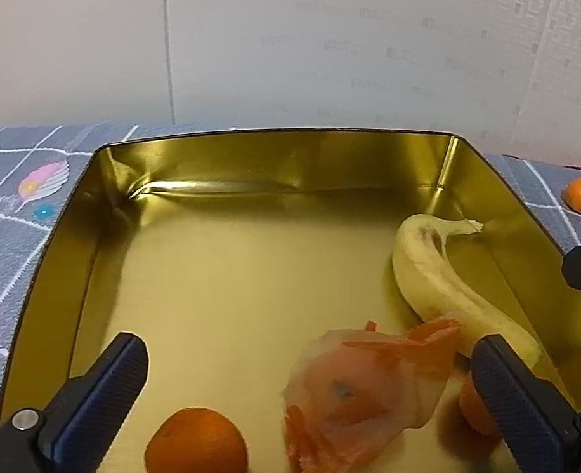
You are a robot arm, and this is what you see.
how much behind the mandarin at (195, 456) is the banana at (451, 293)
Use millimetres. Roughly is fine. Reply in plain English.
Around 69 millimetres, I think.
how much behind the crumpled orange bag at (362, 397) is the gold tin at (70, 261)
Use millimetres. Roughly is fine. Reply in plain English.
Around 67 millimetres, I think.
how much behind pixel (106, 235) is pixel (549, 205)
Use millimetres. Roughly is fine. Reply in plain English.
Around 51 millimetres, I think.
how much behind pixel (53, 378) is pixel (326, 195)
Use millimetres. Roughly is fine. Reply in plain English.
Around 136 millimetres, I think.
how much behind pixel (267, 367) is pixel (6, 238)
Use millimetres. Roughly is fine. Reply in plain English.
Around 53 millimetres, I think.
What's the range from the camera to pixel (325, 89)? Use millimetres. Roughly is fine. Reply in plain English.
It's about 383 millimetres away.
What distance is there between the gold tin at (70, 261) and the banana at (451, 293)? Use millimetres. Roughly is fine. Reply in plain English.
Roughly 209 millimetres in a straight line.
